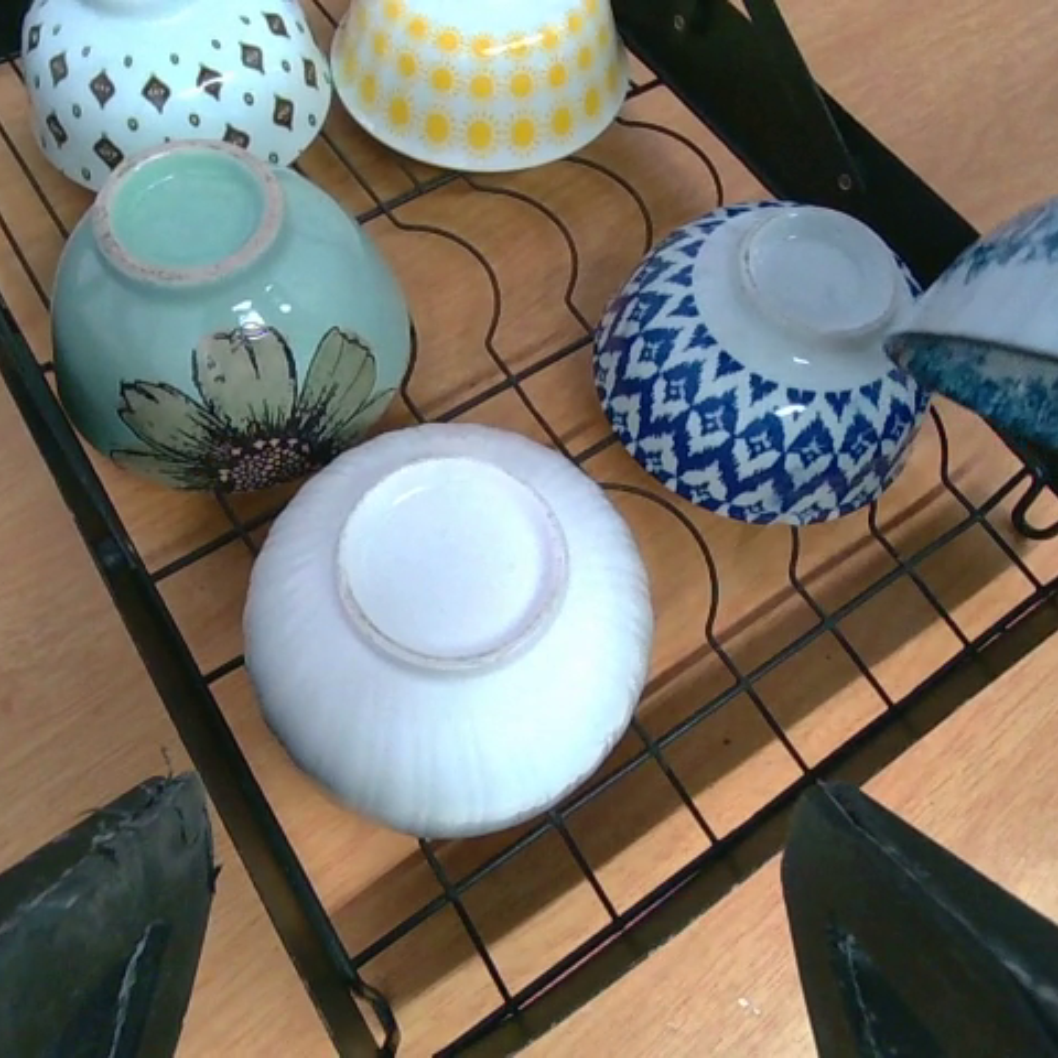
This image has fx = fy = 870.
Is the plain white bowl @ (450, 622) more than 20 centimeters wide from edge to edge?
No

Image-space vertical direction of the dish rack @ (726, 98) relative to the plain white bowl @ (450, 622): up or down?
Up

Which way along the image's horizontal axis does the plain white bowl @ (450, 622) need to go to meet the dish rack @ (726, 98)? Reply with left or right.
Right

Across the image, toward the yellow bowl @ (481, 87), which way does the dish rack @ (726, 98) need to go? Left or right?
Left

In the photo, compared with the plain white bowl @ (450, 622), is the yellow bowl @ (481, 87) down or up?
Up

